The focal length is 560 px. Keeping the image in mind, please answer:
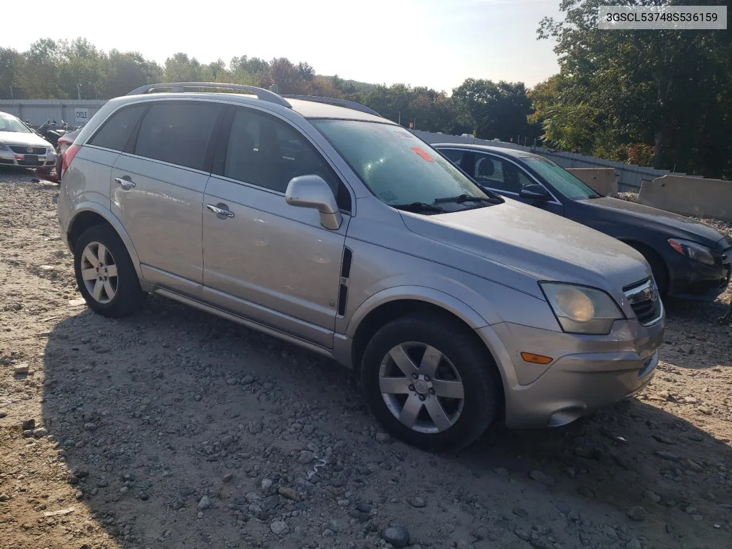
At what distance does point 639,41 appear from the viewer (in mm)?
26875

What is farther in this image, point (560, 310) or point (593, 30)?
point (593, 30)

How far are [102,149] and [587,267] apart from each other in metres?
3.90

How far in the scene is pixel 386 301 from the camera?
3.16m

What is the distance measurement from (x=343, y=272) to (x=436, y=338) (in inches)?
27.8

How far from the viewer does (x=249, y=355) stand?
432 centimetres

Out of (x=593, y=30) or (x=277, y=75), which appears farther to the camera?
(x=277, y=75)

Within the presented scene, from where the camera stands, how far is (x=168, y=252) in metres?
4.18

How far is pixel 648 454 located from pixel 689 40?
2840 centimetres

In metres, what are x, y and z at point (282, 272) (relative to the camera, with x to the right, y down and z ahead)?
(-0.53, -0.01, 3.58)

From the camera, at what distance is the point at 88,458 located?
117 inches

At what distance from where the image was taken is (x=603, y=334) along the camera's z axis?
287cm

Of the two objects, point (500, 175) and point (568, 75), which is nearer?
point (500, 175)

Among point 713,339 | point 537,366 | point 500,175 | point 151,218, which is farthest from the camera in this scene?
point 500,175

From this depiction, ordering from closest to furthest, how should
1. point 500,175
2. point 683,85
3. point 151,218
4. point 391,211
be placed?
point 391,211, point 151,218, point 500,175, point 683,85

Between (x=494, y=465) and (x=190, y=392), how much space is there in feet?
6.60

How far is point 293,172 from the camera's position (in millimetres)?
3662

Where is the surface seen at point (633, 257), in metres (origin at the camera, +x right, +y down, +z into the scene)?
(1.67, -0.11, 3.50)

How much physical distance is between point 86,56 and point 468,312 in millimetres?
86041

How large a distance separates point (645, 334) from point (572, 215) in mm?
3641

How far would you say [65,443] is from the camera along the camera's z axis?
308 cm

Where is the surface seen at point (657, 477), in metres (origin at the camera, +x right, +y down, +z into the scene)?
(1.67, 1.16, 3.21)

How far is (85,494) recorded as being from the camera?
2.70 meters
